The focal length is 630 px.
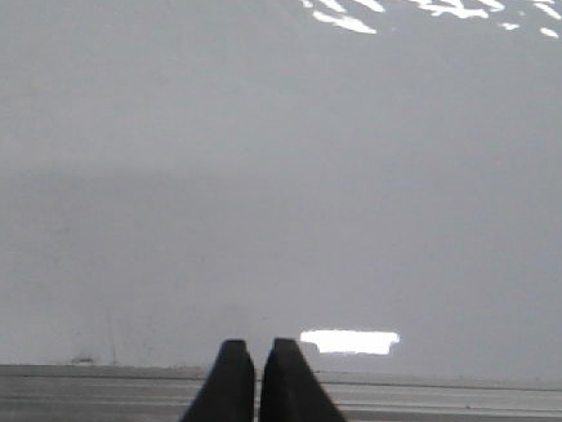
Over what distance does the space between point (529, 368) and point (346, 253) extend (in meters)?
0.059

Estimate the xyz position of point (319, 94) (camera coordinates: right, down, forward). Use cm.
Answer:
(1.1, -3.4, 18.5)

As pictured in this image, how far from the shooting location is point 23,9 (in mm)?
185

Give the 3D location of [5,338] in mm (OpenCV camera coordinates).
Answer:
(-78, 36, 179)

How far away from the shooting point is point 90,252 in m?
0.181

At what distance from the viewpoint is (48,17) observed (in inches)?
7.30

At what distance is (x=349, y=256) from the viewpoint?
0.596ft

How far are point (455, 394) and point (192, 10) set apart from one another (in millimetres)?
132

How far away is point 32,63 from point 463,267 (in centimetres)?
13.7

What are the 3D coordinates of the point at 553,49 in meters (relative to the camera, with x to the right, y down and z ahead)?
(0.078, -0.046, 0.186)

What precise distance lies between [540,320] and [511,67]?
2.82 inches

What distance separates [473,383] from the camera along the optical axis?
0.587ft

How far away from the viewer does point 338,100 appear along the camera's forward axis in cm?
18.5

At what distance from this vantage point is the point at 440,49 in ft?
0.609

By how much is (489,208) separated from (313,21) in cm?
7.4

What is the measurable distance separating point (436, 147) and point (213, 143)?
0.210ft

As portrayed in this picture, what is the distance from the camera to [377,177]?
0.601 ft

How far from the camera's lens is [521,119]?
184 mm
